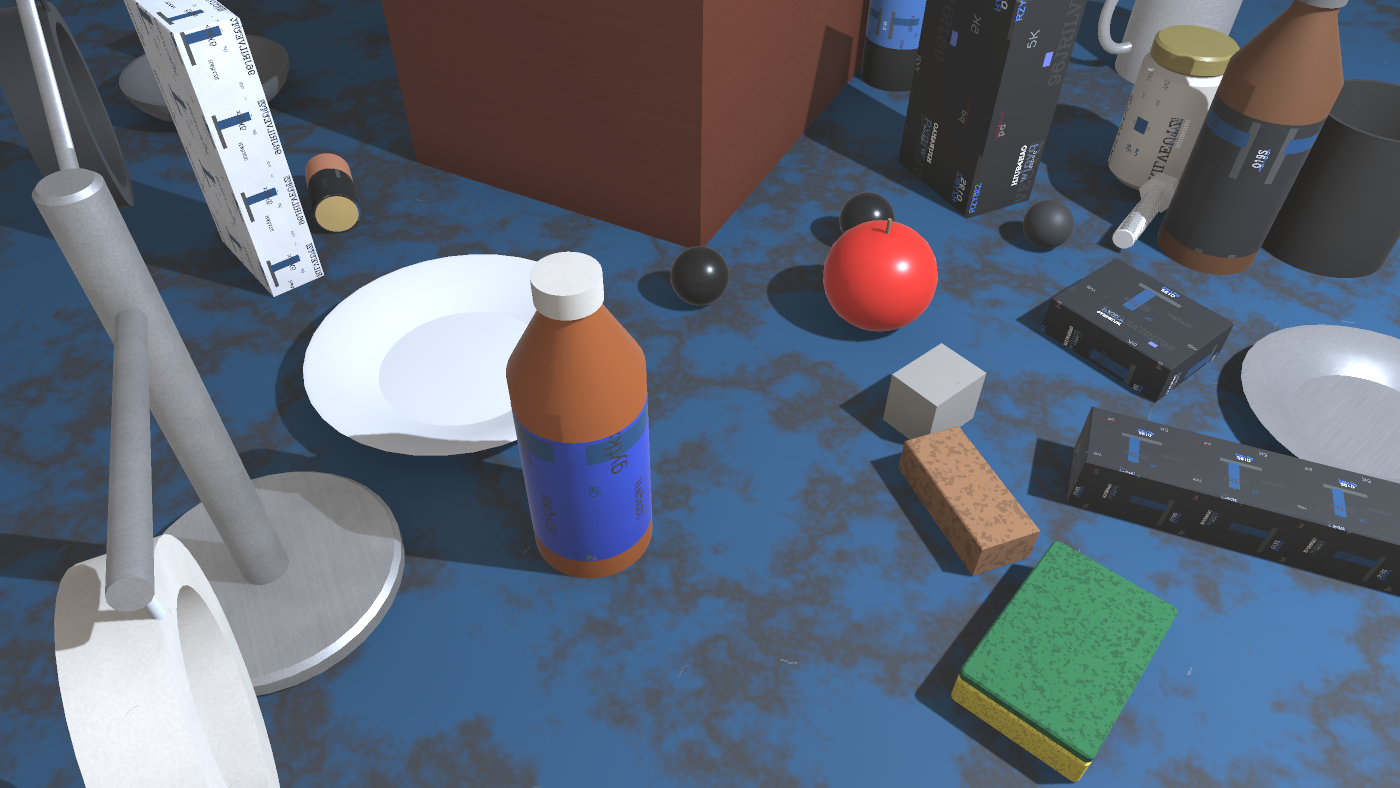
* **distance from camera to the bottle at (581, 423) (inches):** 16.3
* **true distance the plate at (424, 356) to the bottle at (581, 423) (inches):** 9.2
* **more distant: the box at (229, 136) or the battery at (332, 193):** battery
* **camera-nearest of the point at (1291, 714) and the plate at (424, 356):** point at (1291, 714)
